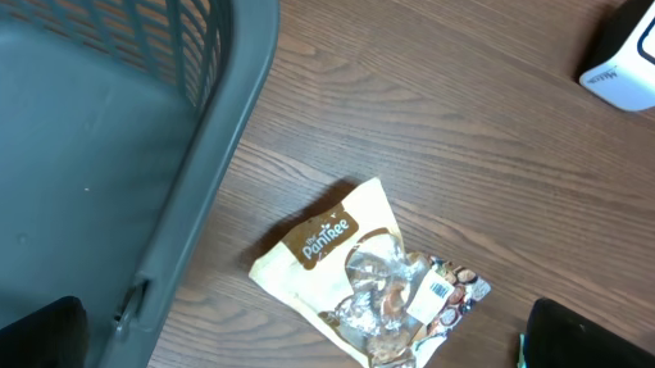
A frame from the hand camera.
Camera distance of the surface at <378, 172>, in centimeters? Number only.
46
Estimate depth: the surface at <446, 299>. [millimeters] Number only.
443
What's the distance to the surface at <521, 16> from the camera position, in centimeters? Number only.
51
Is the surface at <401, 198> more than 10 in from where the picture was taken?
Yes
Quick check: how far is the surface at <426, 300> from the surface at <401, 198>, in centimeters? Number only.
11
